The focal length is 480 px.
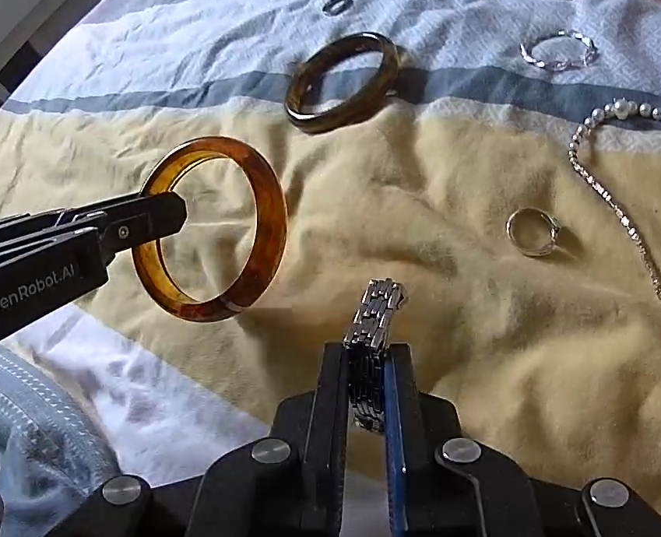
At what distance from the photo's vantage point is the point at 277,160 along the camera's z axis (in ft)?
0.841

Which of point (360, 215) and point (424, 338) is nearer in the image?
point (424, 338)

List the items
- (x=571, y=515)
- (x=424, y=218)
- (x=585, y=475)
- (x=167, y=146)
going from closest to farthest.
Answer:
(x=571, y=515) → (x=585, y=475) → (x=424, y=218) → (x=167, y=146)

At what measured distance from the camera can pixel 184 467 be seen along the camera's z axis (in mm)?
177

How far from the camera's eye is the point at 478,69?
0.221 m

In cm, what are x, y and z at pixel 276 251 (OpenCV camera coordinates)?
(-1.9, -0.6, 17.0)

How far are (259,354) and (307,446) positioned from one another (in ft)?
0.379

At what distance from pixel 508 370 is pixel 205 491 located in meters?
0.109

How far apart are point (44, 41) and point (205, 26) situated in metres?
1.193

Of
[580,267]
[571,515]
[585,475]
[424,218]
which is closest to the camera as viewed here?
[571,515]

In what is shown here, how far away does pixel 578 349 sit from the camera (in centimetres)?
13.6

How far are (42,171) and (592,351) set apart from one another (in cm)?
51.1

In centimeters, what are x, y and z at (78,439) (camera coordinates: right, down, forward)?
(-12.5, 8.6, 20.4)

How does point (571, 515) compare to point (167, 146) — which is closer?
point (571, 515)

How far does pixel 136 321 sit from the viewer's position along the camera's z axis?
0.244 meters

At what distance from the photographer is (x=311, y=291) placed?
7.77 inches

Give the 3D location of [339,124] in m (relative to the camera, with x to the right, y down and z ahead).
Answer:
(0.004, -0.076, 0.248)

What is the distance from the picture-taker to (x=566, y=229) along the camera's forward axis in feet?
0.532

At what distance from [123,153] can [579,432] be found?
364 millimetres

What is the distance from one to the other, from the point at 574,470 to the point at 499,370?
0.042 metres

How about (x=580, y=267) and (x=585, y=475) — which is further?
(x=580, y=267)

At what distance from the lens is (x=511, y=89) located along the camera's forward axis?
207mm

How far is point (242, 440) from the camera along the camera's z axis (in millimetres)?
181
